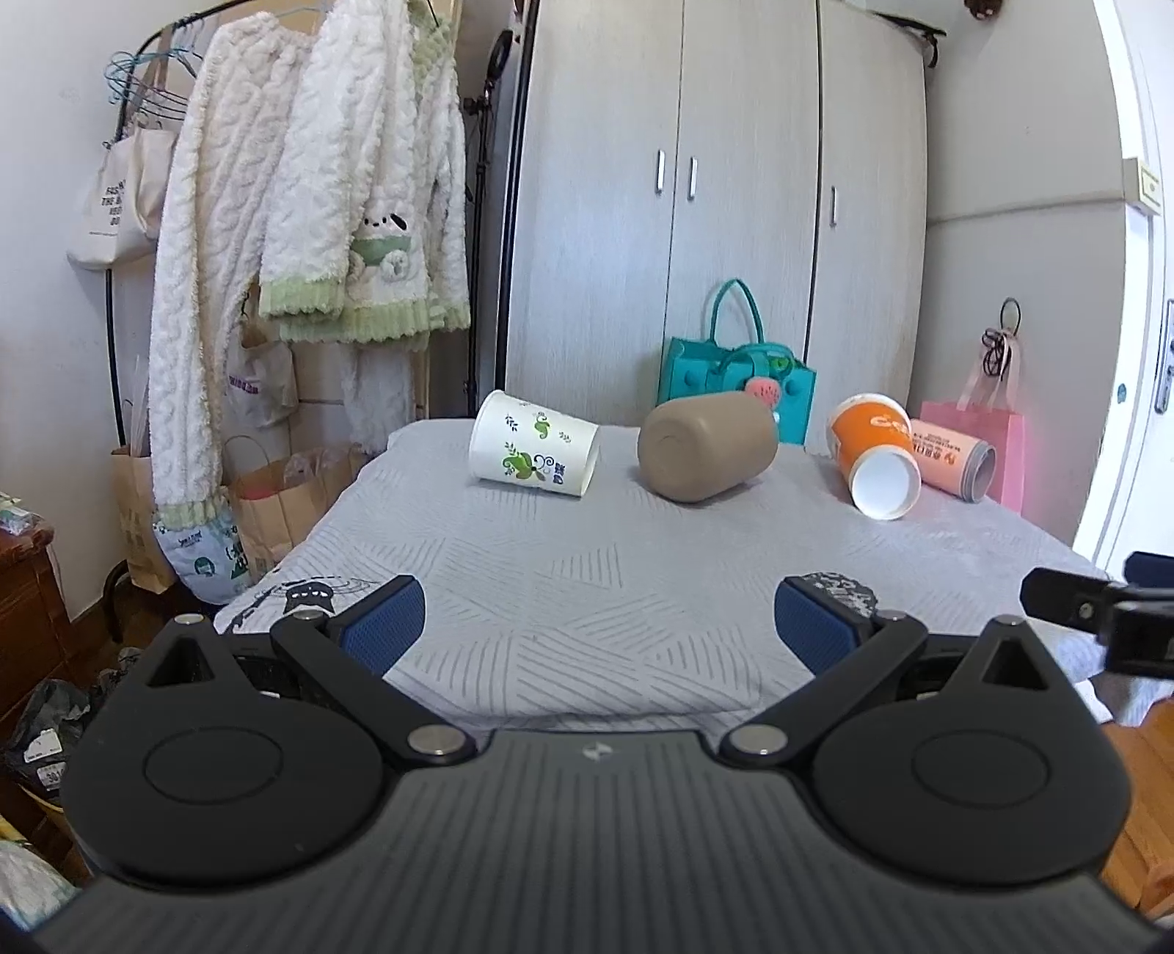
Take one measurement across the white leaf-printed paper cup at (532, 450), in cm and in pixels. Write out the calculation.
Real span ≈ 5.5 cm
Edges: (524, 485), (544, 407)
Span in the image = √((544 - 524)² + (485 - 407)²) = 81 px
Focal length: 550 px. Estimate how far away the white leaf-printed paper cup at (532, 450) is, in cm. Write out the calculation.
Distance from the camera = focal length × real span / span in the image = 550 × 5.5 / 81 = 37.3 cm
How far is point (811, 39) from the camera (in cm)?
95.4
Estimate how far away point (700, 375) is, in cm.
96.9
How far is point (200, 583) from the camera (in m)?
0.920
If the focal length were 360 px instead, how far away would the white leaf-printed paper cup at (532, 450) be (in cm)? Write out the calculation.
Distance from the camera = focal length × real span / span in the image = 360 × 5.5 / 81 = 24.4 cm
